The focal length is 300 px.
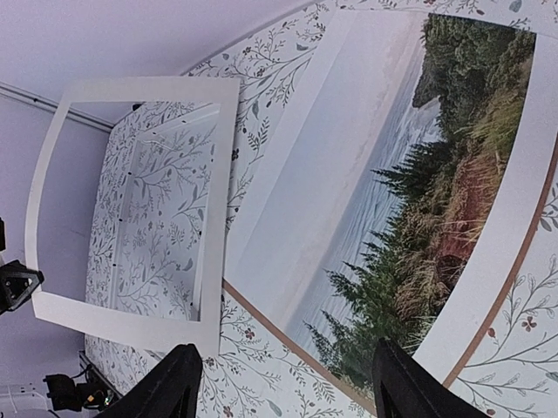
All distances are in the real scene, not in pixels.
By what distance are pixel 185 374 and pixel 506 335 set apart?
0.760 feet

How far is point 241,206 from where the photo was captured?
372 millimetres

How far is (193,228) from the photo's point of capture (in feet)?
1.405

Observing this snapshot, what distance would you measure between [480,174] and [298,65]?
0.879 ft

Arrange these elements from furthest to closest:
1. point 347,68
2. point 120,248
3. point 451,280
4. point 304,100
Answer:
point 120,248 > point 304,100 > point 347,68 > point 451,280

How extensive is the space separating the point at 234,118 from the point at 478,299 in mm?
379

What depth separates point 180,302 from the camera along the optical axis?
0.418 metres

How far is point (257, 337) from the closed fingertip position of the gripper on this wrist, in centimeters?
24.7

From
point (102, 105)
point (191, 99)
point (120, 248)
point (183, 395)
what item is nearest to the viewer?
point (183, 395)

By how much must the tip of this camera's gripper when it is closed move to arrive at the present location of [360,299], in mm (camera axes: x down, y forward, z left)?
(31, 163, -71)

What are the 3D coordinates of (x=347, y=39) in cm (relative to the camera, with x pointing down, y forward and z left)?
(-21.0, 32.4, -8.3)

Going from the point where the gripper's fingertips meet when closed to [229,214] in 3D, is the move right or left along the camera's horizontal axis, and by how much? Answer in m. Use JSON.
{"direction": "left", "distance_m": 0.068}

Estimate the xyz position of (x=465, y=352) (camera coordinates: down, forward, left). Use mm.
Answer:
(117, 189, -149)

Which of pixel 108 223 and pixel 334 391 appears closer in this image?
pixel 334 391

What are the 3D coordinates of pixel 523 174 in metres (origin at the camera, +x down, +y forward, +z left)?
(-0.027, 0.187, -0.199)

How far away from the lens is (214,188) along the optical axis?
0.399 metres

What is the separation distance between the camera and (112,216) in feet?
2.152

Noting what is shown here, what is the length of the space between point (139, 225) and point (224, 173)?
0.264 metres

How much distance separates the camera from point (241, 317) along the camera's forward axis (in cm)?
34.0

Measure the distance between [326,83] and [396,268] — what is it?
22.5cm

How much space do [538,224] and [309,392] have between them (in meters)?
0.265

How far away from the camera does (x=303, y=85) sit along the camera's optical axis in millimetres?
351

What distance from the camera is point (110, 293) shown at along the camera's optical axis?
1.941ft

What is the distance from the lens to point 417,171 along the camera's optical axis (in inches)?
9.74

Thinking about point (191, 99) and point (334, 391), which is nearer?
point (334, 391)

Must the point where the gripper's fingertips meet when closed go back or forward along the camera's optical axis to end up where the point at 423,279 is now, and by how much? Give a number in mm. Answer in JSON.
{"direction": "forward", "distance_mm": 132}

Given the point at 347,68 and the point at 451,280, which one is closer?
the point at 451,280
